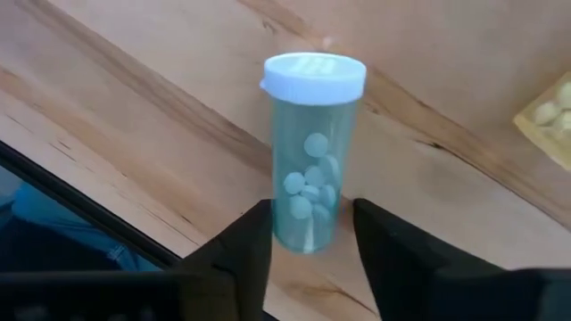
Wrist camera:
Question: how far between the blue-green medicine bottle @ 312,160 and the white cap @ 314,75
Give it in millimeters. A rough figure will do. Tell me briefly.
Answer: Estimated: 27 mm.

Question: Which is at less depth: the white cap @ 314,75 or the spot at pixel 388,163? Answer in a sentence.
Answer: Pretty sure it's the white cap @ 314,75.

Question: what depth is the spot at pixel 42,62 at
Give it in millimeters. A rough figure will do. Tell me briefly.
Answer: 119 mm.

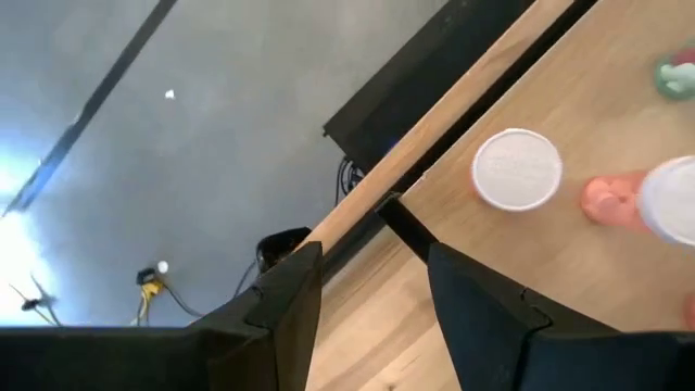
Question: how far between the spot at pixel 381,338 and the spot at pixel 228,90
Give it in millimeters. A rough figure will do. Tell me briefly.
Answer: Estimated: 1196 mm.

Question: Which is at less depth: the spot at pixel 110,323 or the spot at pixel 228,90? Answer in a sentence.
Answer: Pretty sure it's the spot at pixel 228,90.

Question: what depth is the spot at pixel 326,27 at
Give it in millimeters. A rough figure will do. Tell me briefly.
Answer: 1181 mm.

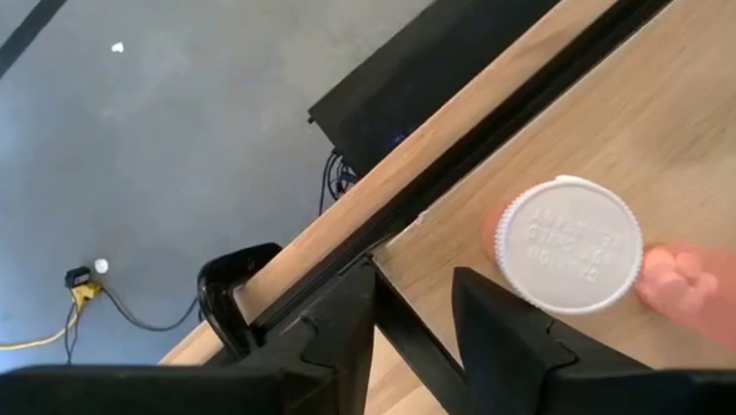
Question: how far between the pink white-capped bottle @ 569,243 and the spot at pixel 113,253
Give it in millimeters. A rough figure will do. Tell me briefly.
Answer: Estimated: 1492 mm.

Question: Which is at less depth: the spot at pixel 60,335 or the pink white-capped bottle @ 569,243? Answer in a sentence.
Answer: Pretty sure it's the pink white-capped bottle @ 569,243.

Question: what depth is the spot at pixel 388,215 at
Give it in millimeters. A rough figure will do. Tell me briefly.
Answer: 287 mm.

